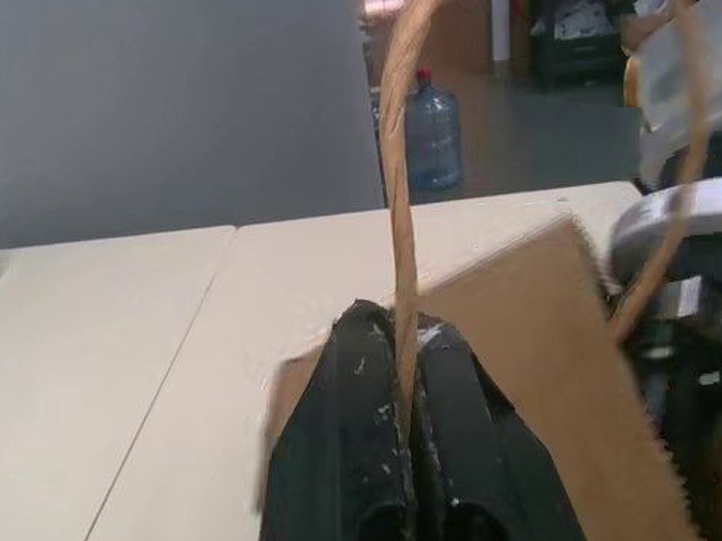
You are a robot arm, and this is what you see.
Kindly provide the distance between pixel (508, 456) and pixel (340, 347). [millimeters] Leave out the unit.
25
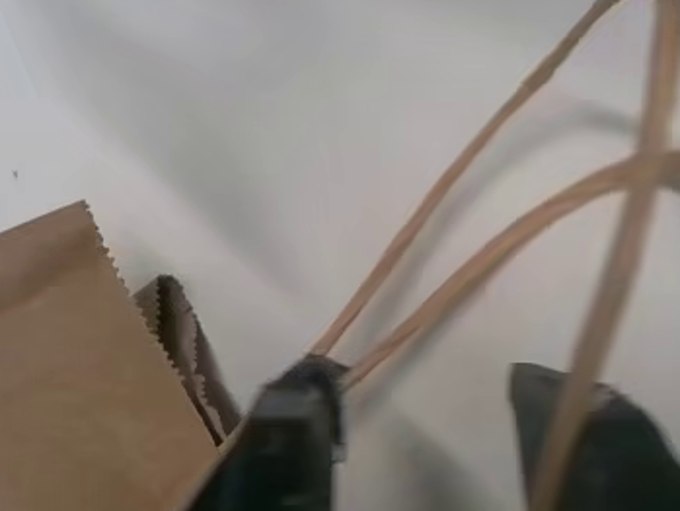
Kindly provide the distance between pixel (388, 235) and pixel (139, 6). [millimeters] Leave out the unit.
121
